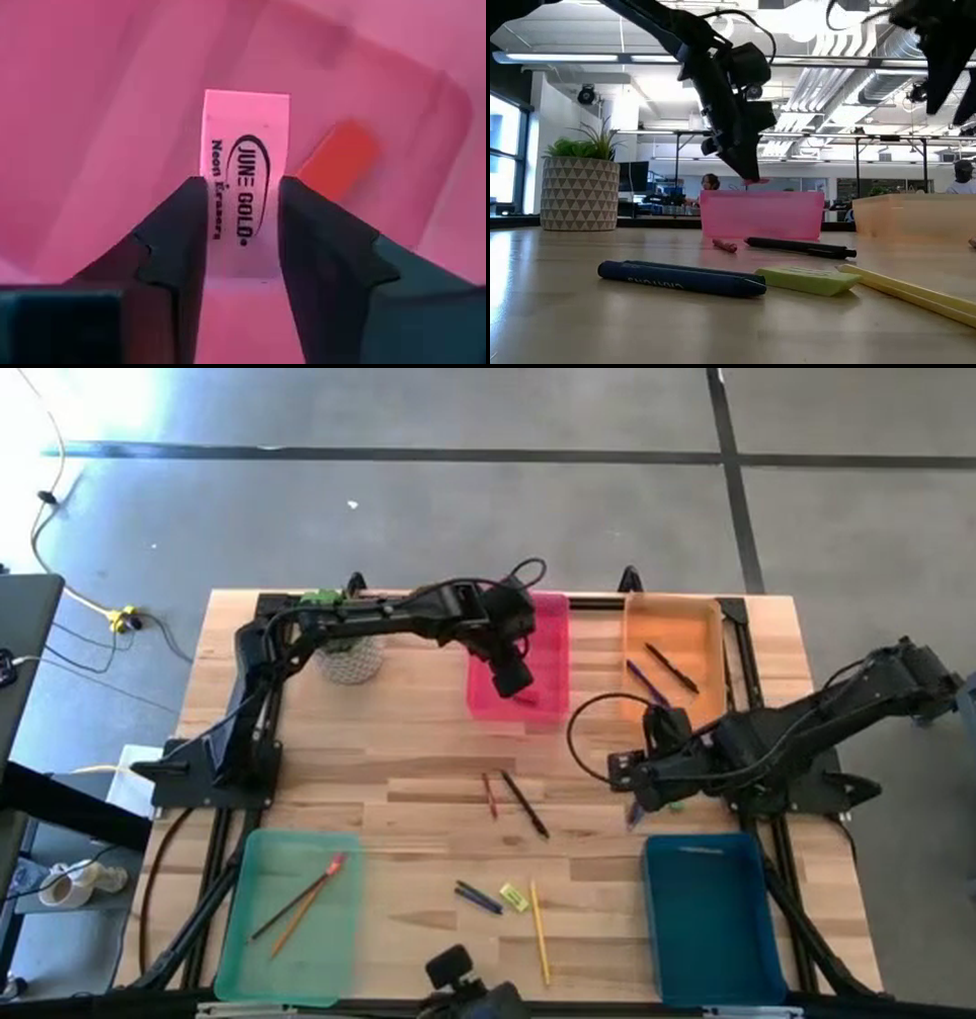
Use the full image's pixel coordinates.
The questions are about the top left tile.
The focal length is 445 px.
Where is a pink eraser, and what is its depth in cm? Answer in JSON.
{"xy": [246, 169], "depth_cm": 10.2}
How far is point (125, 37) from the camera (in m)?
0.20
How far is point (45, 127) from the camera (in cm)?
19.6
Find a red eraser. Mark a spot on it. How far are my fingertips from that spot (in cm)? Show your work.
Where the fingertips would meet: pixel (248, 200), depth ≈ 11.0 cm
Red eraser: pixel (341, 157), depth ≈ 18.9 cm
Forward = object depth − fingertip depth = 18.9 − 11.0 = 7.9 cm
Right of the fingertips ≈ 4.7 cm
Down from the fingertips ≈ -0.4 cm
Straight-line distance = √(forward² + right² + down²) = √(7.9² + 4.7² + (-0.4)²) = 9.2 cm
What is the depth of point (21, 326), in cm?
3.5
